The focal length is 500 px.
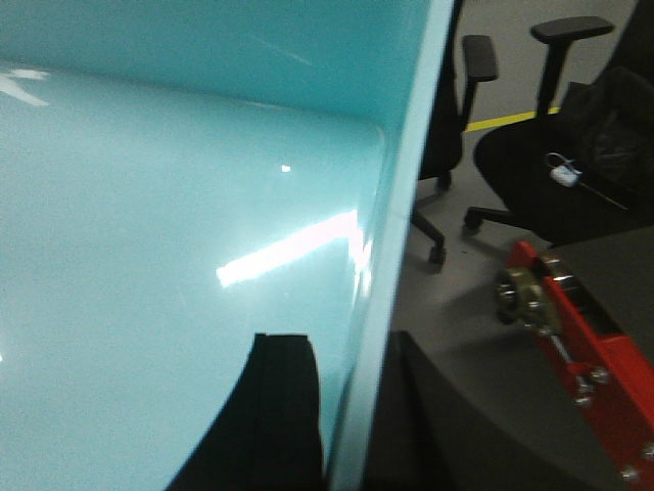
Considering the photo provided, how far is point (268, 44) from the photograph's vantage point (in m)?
0.227

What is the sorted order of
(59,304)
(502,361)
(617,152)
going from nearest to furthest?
(59,304) → (617,152) → (502,361)

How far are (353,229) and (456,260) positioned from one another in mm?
1411

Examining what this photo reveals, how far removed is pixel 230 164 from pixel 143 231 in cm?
4.6

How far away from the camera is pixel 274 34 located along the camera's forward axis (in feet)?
0.735

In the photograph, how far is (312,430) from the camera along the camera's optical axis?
0.262 ft

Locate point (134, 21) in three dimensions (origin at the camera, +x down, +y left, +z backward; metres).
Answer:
(-0.090, 0.083, -0.220)

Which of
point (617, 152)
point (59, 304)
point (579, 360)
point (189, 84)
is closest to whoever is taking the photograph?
point (59, 304)

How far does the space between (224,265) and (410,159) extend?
0.109 m

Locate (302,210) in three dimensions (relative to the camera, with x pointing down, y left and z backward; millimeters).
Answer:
(-8, 10, -221)

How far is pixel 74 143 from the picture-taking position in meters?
0.213

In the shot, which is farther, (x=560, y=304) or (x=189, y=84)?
(x=560, y=304)

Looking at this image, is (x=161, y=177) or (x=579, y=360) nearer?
(x=161, y=177)

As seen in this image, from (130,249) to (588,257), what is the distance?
602 mm

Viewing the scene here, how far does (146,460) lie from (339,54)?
179mm

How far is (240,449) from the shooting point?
0.074 metres

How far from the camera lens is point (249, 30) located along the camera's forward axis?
0.734 ft

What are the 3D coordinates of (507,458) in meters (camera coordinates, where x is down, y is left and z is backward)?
(0.032, -0.025, -0.071)

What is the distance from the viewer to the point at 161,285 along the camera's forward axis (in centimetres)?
20.6

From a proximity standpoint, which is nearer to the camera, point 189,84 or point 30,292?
point 30,292

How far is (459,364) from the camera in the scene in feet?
4.317

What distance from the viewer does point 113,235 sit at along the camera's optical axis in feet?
0.685

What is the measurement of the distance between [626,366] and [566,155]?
0.896 m
